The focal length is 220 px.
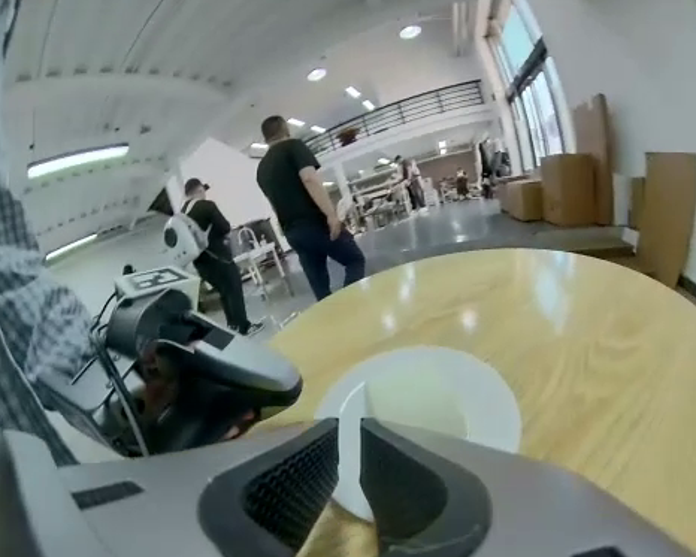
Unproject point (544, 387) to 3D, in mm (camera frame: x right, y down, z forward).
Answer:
(144, 74, 121)

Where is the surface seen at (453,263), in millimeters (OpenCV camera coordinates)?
(192, -31, 396)

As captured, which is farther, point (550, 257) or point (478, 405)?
point (550, 257)

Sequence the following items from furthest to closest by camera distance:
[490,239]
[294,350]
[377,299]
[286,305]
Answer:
[286,305]
[490,239]
[377,299]
[294,350]

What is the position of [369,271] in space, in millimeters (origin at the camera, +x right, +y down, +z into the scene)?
(249, -89, 2617)

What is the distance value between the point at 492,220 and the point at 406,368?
3.249 m

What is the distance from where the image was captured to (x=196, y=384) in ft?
0.464

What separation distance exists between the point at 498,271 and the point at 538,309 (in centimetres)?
12.4

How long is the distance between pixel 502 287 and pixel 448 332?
0.120 metres

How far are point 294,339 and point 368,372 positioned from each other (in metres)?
0.146

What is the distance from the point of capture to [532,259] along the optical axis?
12.43 inches

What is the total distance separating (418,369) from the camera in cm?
18.2

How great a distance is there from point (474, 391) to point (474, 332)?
0.258 feet

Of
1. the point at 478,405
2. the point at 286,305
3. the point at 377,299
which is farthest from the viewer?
the point at 286,305

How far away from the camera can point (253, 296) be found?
3.676 meters

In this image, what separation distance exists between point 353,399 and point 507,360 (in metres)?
0.135

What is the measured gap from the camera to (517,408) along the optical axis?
116 millimetres

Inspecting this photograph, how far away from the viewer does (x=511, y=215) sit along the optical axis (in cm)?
262.0

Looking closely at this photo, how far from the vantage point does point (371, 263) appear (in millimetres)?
2590

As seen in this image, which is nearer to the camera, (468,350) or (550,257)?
(468,350)

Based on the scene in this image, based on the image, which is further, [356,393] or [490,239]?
[490,239]

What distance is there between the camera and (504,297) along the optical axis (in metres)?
0.245

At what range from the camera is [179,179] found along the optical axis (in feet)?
9.775
